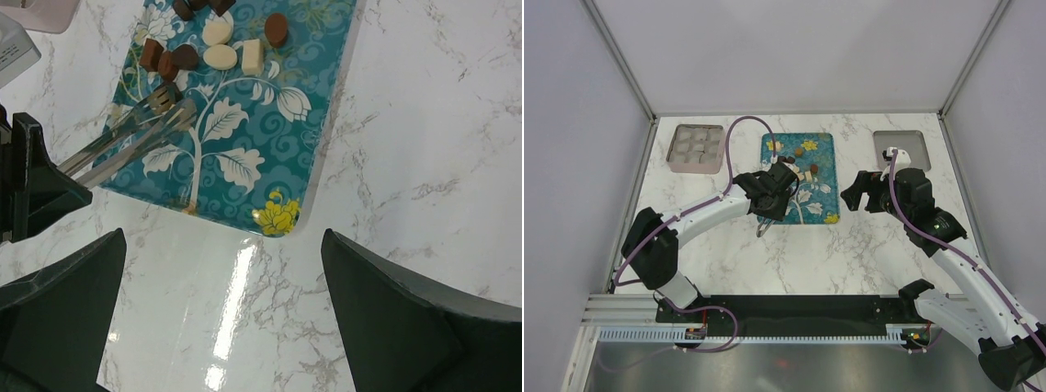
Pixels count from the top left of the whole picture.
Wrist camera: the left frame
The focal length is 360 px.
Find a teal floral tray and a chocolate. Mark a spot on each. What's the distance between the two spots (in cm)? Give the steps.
Teal floral tray: at (301, 107), depth ≈ 36.9 cm
Chocolate: at (221, 56), depth ≈ 39.7 cm
Difference across the image ≈ 10.4 cm
Depth difference = 39.7 - 36.9 = 2.8 cm
Total distance = sqrt(difference across the image^2 + depth difference^2) = sqrt(10.4^2 + 2.8^2) = 10.8 cm
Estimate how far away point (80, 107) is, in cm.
49.6
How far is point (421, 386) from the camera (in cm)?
7.5
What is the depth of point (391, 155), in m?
0.33
